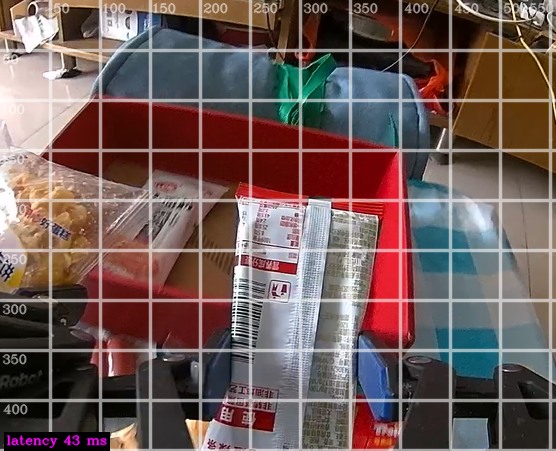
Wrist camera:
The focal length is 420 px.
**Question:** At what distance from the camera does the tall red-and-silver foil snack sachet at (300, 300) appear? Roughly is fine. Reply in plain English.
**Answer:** I'd say 141 mm.

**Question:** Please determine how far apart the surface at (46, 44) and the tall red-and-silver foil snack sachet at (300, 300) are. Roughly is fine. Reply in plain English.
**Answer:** Close to 1284 mm.

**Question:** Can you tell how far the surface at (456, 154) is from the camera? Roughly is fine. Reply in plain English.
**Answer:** Somewhere near 986 mm.

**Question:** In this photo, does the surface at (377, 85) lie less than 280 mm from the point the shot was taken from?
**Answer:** no

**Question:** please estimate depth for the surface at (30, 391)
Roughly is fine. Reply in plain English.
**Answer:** Roughly 79 mm from the viewpoint.

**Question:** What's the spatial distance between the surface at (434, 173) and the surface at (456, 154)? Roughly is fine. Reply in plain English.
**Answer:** Around 118 mm, point to point.

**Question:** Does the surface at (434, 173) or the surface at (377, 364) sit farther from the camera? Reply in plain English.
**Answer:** The surface at (434, 173) is further away.

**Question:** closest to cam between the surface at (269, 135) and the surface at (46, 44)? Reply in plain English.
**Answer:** The surface at (269, 135) is nearer the lens.

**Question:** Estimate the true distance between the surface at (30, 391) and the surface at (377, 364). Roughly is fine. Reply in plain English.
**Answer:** Straight line: 88 mm.

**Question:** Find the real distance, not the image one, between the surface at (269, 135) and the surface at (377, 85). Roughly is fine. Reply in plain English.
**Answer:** Around 180 mm, point to point.

